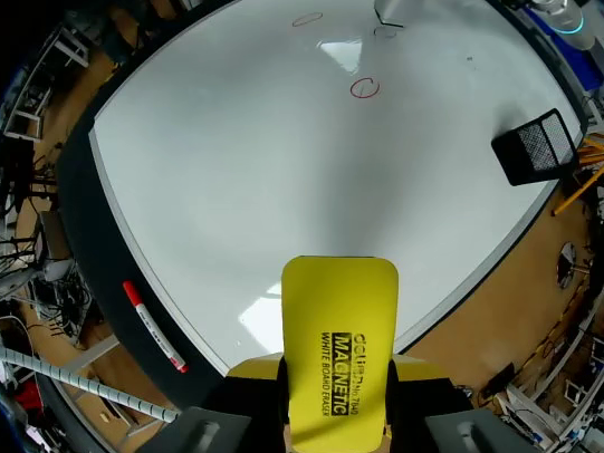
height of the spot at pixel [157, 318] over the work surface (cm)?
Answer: 0.0 centimeters
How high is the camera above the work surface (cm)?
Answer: 24.1 centimeters
